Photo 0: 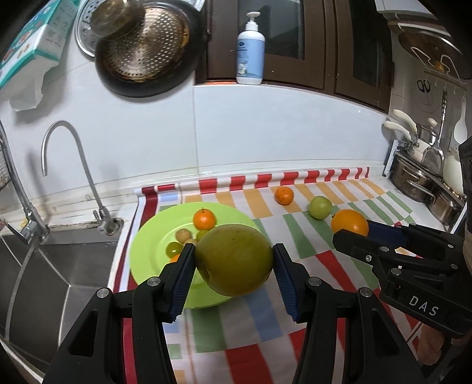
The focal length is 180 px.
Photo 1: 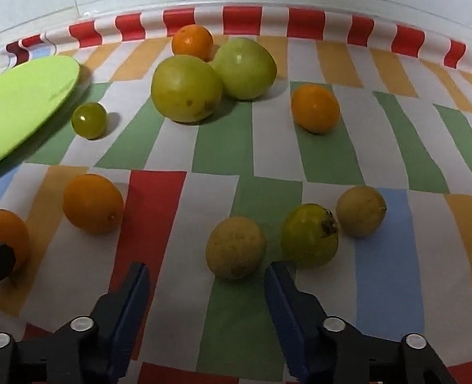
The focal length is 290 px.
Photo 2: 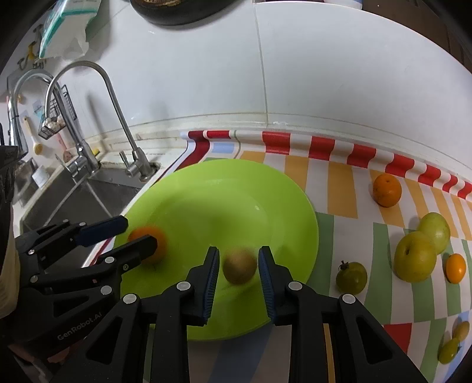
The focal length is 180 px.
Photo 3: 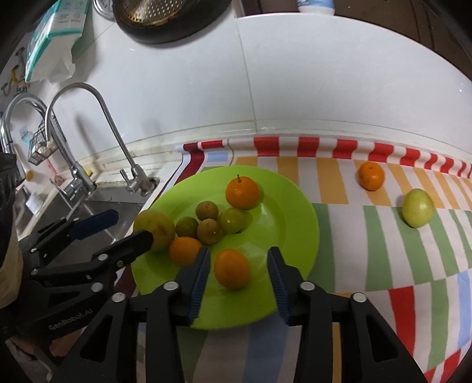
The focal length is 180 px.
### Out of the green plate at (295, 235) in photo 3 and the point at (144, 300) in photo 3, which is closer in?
That would be the point at (144, 300) in photo 3.

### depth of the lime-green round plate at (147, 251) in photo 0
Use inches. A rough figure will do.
Depth: 11 inches.

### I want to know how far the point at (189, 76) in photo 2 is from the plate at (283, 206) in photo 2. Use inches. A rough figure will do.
They're about 10 inches apart.

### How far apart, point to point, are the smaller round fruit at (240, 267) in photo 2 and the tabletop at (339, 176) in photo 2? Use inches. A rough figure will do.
roughly 8 inches

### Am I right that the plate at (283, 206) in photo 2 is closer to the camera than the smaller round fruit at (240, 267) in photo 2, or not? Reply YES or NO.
NO

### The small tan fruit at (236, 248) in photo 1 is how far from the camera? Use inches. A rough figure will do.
It's 5 inches away.

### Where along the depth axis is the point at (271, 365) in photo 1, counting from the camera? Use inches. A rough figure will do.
The camera is 4 inches from the point at (271, 365) in photo 1.

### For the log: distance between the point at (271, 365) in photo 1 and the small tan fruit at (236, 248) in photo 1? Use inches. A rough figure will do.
Somewhere around 2 inches.

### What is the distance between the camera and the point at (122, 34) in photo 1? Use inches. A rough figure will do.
Depth: 13 inches.

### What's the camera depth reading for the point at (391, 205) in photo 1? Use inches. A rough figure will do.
That's 6 inches.

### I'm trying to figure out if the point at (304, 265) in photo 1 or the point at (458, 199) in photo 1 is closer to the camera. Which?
The point at (304, 265) in photo 1 is closest.

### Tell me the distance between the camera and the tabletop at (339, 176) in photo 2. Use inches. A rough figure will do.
Roughly 9 inches.

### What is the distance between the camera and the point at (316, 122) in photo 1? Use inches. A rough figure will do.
7 inches from the camera.

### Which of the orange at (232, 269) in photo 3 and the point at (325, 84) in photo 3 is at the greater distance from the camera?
The point at (325, 84) in photo 3 is further.

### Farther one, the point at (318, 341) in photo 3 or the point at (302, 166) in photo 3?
I'd go with the point at (302, 166) in photo 3.

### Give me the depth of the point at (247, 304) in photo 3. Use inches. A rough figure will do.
Maybe 5 inches.

